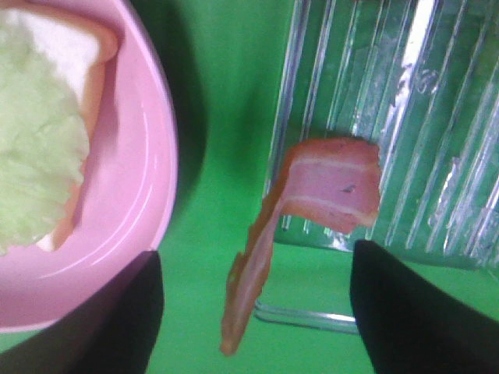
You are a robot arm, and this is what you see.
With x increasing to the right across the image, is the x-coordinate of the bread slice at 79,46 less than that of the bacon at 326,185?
Yes.
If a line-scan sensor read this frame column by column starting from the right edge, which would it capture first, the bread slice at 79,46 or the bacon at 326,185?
The bacon.
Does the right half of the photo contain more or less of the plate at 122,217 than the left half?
Less.
